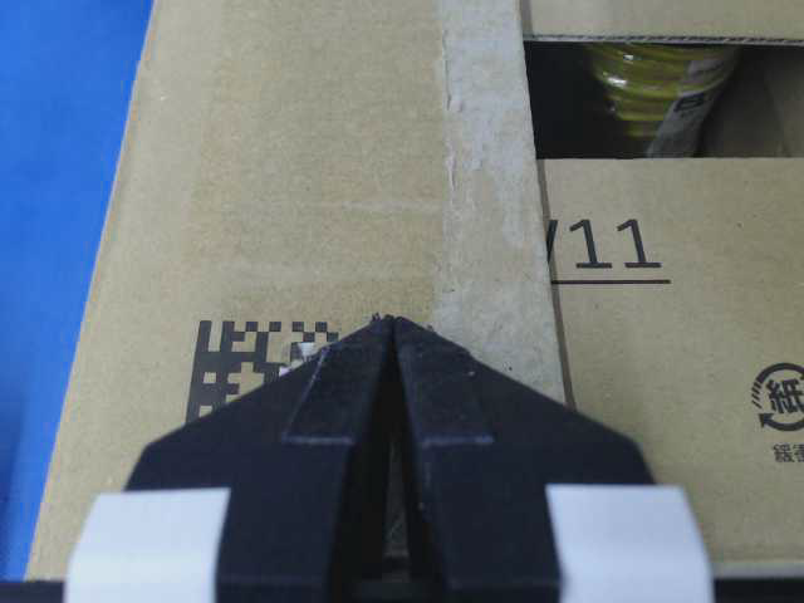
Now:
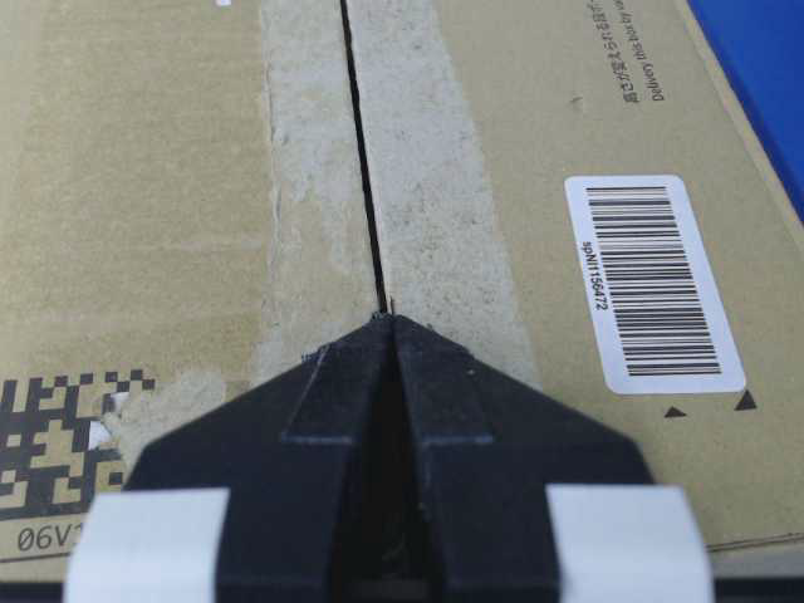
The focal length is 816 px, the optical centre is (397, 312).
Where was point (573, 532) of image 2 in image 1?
on the gripper
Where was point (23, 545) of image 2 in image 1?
hidden
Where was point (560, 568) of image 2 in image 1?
on the gripper
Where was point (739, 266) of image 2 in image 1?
out of view
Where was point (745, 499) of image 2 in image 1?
out of view
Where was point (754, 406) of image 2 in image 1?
out of view
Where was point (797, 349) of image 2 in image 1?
out of view
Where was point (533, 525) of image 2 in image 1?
on the gripper
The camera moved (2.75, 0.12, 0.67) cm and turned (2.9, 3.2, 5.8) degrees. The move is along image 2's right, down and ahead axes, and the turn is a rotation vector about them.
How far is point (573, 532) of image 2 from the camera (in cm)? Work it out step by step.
Same point in image 1: it moves with the camera, so can't triangulate
Depth by eye ≈ 7.5 cm
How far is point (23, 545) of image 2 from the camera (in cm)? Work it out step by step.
Same point in image 1: hidden, so can't triangulate
Depth by eye ≈ 15.7 cm
